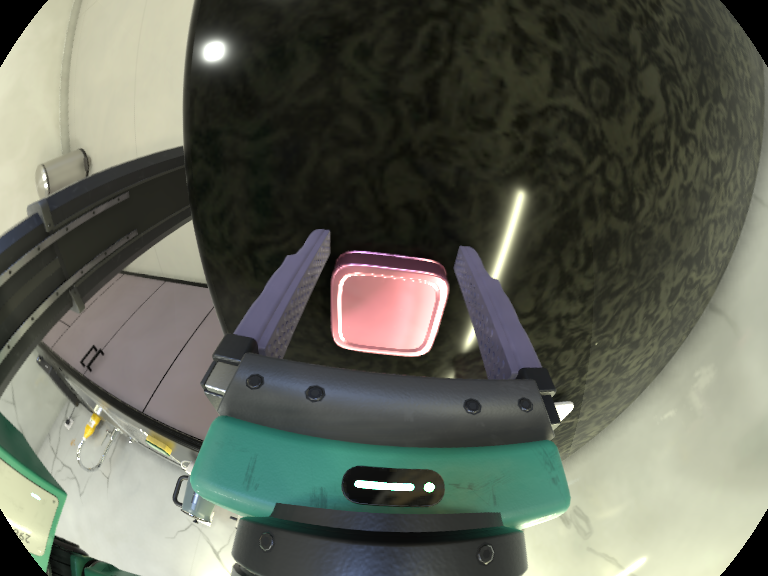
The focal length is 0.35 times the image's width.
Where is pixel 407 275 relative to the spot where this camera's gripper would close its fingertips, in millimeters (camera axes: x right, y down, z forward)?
(8, 17, -5)

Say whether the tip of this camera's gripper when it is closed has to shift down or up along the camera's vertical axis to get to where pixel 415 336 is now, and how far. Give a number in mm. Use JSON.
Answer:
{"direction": "down", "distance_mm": 60}

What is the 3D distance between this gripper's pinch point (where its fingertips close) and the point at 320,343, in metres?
0.111

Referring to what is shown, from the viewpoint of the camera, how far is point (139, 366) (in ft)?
2.364

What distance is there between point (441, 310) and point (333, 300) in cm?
7.2

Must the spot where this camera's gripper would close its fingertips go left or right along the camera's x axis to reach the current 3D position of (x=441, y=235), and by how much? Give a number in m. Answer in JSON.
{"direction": "right", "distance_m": 0.030}

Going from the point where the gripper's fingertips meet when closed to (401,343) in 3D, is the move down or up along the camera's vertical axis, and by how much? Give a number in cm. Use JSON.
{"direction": "down", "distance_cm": 6.6}

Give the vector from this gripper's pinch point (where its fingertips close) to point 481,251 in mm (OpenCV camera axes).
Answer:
(59, 0, 2)

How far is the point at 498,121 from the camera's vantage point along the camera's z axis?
0.121 meters

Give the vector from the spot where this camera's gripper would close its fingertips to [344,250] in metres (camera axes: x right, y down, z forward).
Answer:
(-0.032, 0.000, 0.007)

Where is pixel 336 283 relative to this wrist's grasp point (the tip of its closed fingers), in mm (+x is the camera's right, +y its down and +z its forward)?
(-36, 22, 0)

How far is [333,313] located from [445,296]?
7.6cm

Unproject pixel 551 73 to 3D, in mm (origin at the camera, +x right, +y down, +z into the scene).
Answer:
(98, -126, 98)

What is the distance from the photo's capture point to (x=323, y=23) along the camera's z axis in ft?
0.303

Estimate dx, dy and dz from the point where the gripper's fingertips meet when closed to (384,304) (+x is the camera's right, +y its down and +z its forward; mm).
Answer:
(-6, 35, 9)

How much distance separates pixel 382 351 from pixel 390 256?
7.4 cm

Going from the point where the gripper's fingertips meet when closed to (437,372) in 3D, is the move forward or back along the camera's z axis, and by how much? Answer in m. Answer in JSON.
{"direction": "forward", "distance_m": 0.073}

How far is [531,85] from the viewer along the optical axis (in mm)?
105

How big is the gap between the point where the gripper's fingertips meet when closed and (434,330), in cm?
6.5

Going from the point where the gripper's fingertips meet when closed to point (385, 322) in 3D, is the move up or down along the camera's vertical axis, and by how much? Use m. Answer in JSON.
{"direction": "down", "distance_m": 0.048}
